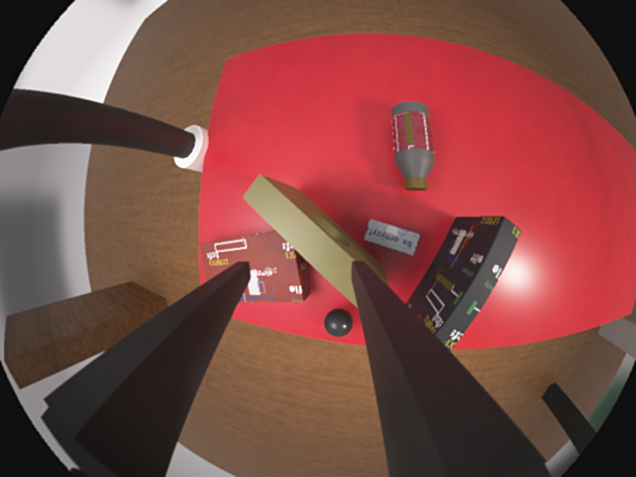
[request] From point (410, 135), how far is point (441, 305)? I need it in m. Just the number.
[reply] 0.193
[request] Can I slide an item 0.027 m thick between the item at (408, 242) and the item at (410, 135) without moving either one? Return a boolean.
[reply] true
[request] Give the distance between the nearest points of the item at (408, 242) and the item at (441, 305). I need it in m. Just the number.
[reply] 0.038
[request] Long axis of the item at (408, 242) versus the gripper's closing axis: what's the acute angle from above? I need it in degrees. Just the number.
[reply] 17
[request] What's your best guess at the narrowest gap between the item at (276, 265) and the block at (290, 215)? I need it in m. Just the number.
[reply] 0.009
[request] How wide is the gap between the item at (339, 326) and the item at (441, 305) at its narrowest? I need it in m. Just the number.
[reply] 0.070
